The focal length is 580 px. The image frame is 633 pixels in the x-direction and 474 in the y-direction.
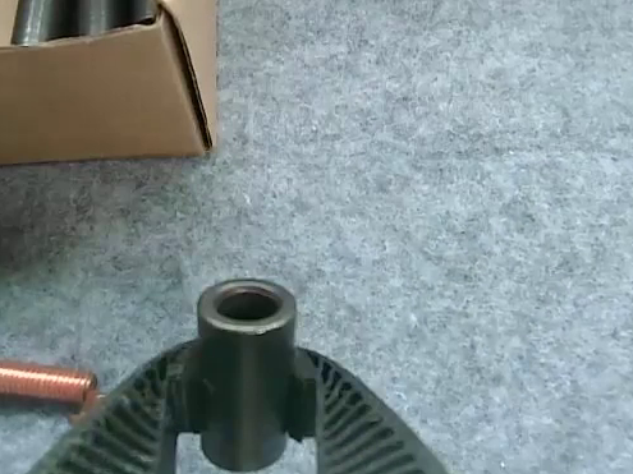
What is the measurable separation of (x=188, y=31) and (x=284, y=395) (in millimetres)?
91

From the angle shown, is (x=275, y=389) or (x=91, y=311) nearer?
(x=275, y=389)

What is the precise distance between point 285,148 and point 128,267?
6.5cm

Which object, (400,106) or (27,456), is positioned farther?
(400,106)

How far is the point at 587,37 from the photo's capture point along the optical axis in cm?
20.8

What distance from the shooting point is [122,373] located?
17.0 cm

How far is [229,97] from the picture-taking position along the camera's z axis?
0.202 metres

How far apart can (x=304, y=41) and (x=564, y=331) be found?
0.133 m

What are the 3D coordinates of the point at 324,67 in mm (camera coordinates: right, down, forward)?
(3, -61, 210)

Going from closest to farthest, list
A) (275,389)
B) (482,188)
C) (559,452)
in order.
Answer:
(275,389), (559,452), (482,188)

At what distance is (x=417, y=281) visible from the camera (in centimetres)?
17.9

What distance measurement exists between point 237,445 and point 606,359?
0.379 ft

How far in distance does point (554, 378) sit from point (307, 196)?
3.69 inches

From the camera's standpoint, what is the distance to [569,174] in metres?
0.189

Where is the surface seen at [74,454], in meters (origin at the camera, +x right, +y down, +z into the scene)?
(-0.037, 0.033, 0.088)

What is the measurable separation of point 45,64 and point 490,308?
138mm

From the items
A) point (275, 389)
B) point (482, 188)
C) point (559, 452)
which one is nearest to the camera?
point (275, 389)

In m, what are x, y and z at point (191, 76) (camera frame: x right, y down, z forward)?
(-0.033, -0.042, 0.153)

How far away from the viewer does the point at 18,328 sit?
175 mm

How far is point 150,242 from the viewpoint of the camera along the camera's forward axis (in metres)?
0.187

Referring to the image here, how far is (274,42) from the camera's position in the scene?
21.3 cm

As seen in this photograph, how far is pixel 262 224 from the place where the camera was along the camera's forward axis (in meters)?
0.188
